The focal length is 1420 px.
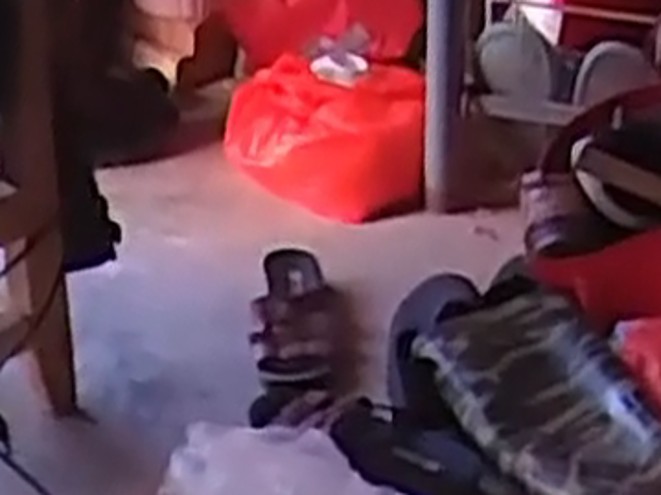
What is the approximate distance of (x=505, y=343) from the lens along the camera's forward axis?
1417 millimetres

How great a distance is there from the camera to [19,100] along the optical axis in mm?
1295

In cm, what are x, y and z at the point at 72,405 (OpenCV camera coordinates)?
(-25.9, 15.8, 144.7)

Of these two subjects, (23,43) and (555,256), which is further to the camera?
(555,256)

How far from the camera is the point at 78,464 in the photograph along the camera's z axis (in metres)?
1.39

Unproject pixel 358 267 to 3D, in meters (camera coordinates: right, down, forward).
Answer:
(0.033, 0.024, 1.710)

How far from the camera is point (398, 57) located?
1.97 metres

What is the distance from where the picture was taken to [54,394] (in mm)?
1431

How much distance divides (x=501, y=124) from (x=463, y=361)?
1.446 feet

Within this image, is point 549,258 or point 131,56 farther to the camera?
point 131,56

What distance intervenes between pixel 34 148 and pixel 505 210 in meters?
0.70

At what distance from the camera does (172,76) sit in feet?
7.08

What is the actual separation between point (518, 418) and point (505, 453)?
0.04 metres

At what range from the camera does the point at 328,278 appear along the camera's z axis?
1675 mm

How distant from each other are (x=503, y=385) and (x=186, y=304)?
0.44m

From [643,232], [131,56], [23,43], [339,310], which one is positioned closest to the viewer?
[23,43]

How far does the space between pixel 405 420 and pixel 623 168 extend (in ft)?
1.06

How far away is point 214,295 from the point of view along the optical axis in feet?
5.54

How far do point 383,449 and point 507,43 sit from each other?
23.01 inches

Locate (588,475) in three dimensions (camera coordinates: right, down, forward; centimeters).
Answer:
(22.7, 20.0, 127.4)

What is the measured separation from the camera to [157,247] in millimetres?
1754

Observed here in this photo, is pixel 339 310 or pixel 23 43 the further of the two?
pixel 339 310

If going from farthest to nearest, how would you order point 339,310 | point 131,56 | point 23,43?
point 131,56
point 339,310
point 23,43
